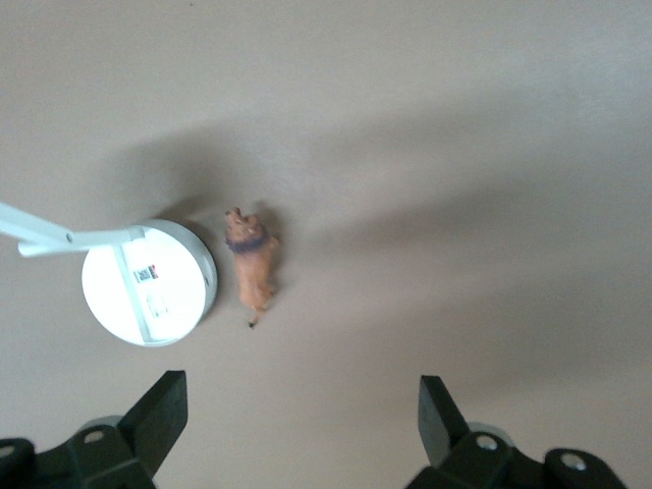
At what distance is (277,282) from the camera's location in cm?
39.6

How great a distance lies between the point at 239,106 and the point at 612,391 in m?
0.469

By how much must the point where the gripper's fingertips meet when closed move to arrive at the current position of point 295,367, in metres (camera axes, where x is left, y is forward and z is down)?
(0.025, 0.252, 0.063)

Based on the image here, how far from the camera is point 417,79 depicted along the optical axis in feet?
1.140

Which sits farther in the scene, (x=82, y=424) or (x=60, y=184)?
(x=82, y=424)

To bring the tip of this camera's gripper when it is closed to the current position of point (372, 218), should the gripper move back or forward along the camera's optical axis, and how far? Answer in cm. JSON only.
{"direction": "forward", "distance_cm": 21.3}

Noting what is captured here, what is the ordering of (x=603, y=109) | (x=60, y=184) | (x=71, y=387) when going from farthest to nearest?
1. (x=71, y=387)
2. (x=60, y=184)
3. (x=603, y=109)

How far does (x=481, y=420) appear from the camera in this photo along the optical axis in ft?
1.376

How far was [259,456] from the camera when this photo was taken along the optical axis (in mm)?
444

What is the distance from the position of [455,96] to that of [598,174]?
0.493 ft

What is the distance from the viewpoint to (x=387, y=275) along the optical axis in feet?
1.275

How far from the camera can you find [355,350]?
0.409 meters

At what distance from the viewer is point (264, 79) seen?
0.354m

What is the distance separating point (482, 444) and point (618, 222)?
0.358 m

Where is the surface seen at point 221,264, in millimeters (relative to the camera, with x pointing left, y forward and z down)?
(108, 395, 16)

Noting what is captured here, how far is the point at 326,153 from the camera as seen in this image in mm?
365

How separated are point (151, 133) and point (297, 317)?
0.742ft

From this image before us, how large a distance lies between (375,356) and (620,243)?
25.9 cm

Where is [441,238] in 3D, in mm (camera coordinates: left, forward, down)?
(-108, 378, -10)

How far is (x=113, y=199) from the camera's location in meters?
0.384

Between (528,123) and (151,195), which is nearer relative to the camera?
(528,123)

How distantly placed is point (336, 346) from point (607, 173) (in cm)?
30.4

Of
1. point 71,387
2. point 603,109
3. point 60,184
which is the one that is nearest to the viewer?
point 603,109

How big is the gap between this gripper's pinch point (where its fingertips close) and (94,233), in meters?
0.234

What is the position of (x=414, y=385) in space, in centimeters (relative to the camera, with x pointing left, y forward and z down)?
(-8.9, 41.4, 14.4)

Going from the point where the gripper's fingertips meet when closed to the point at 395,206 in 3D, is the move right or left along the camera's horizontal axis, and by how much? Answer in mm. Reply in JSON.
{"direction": "right", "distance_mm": 73}

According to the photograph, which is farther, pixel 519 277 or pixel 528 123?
pixel 519 277
